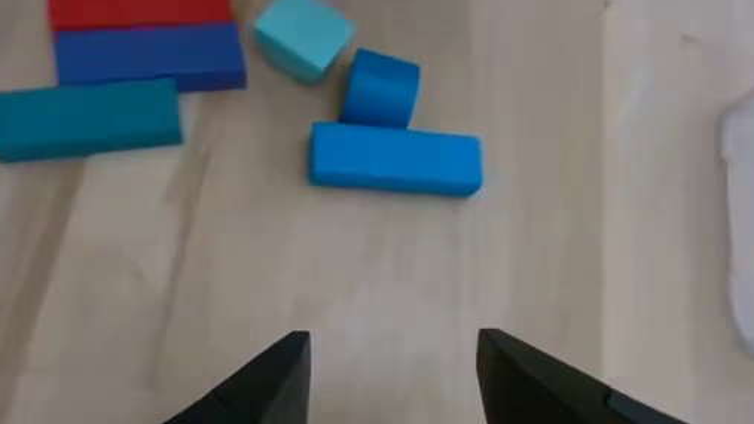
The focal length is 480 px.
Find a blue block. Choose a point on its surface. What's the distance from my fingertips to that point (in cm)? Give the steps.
Where the fingertips would meet: at (396, 349), depth ≈ 10.9 cm
Blue block: at (366, 158), depth ≈ 20.5 cm
Ahead = object depth - fingertip depth = 20.5 - 10.9 = 9.6 cm
Right of the fingertips ≈ -0.3 cm
Down from the fingertips ≈ -6.5 cm
Distance = √(ahead² + right² + down²) = √(9.6² + (-0.3)² + (-6.5)²) = 11.6 cm
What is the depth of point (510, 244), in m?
0.223
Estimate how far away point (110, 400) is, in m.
0.180
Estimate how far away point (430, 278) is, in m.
0.213
